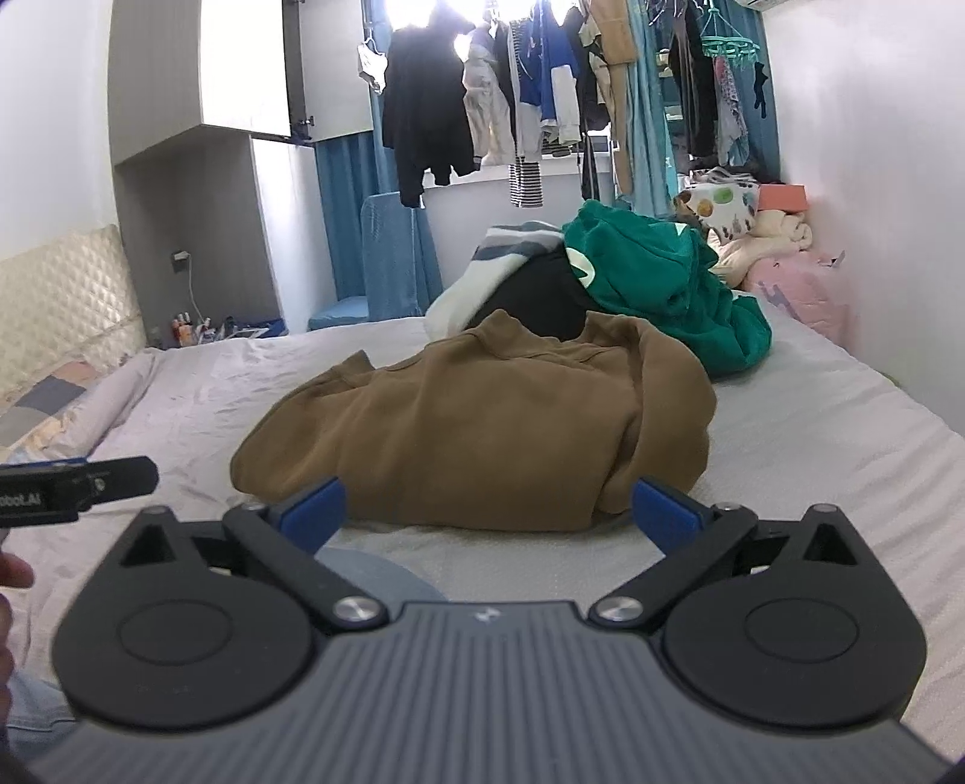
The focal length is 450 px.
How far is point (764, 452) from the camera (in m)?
0.516
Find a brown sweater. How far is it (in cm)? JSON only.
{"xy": [500, 428], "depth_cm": 44.3}
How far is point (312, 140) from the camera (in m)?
2.370
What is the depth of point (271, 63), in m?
1.687
